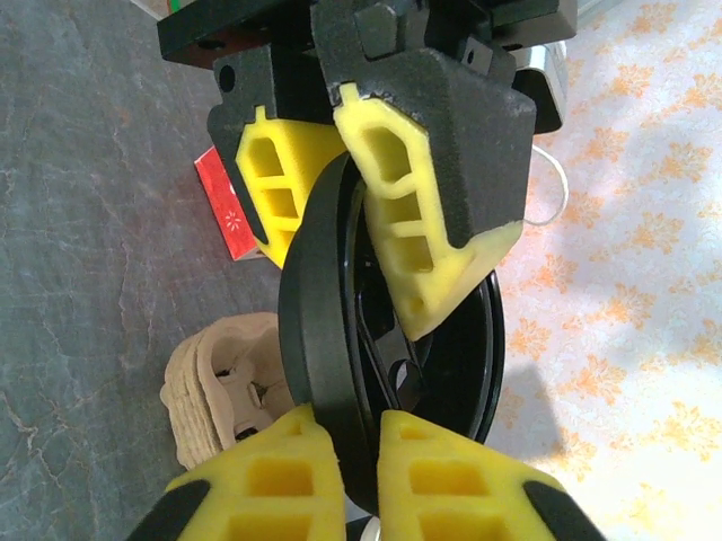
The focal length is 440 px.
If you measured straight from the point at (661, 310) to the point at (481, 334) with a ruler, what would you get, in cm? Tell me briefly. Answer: 46.9 centimeters or so.
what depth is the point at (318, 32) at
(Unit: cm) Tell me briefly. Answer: Somewhere near 8.3 centimeters.
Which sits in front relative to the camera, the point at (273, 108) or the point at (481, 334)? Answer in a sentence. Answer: The point at (273, 108) is nearer.
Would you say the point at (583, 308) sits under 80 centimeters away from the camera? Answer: yes
